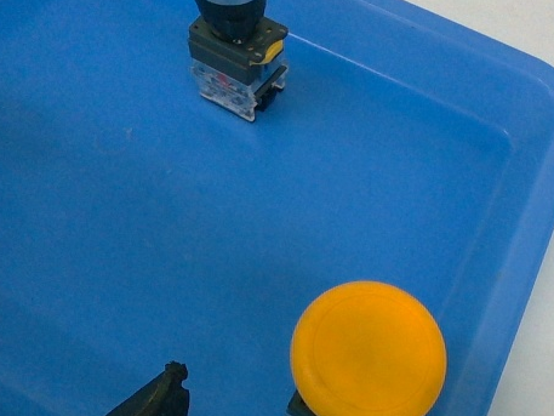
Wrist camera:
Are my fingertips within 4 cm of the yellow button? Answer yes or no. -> Yes
